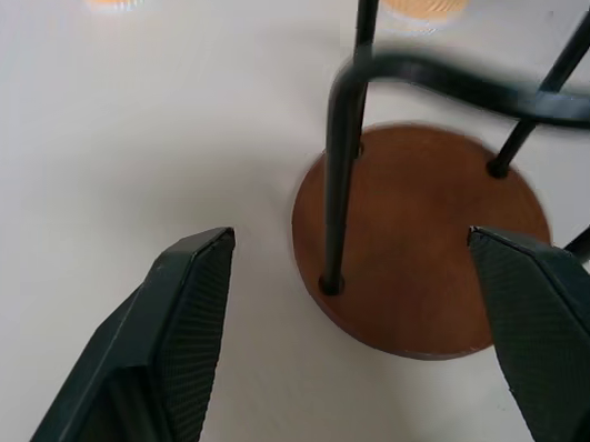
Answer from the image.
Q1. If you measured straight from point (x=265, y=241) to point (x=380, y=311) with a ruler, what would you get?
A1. A straight line from point (x=265, y=241) to point (x=380, y=311) would be 5.6 centimeters long.

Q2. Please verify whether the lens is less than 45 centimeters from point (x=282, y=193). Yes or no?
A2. yes

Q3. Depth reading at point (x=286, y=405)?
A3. The z-distance from the camera to point (x=286, y=405) is 15.9 centimeters.

